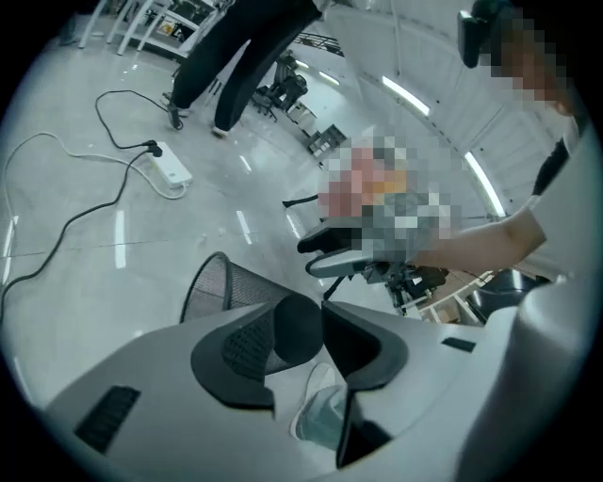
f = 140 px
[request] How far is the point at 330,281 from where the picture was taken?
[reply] 839 mm
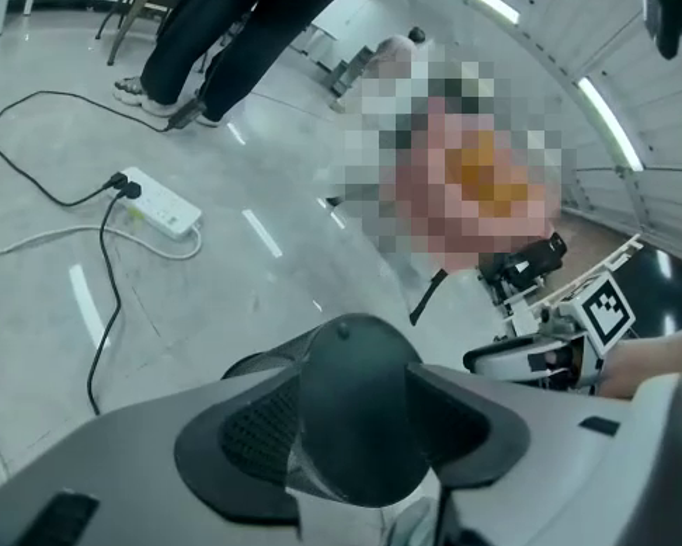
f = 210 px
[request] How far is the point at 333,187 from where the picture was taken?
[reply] 1024 mm
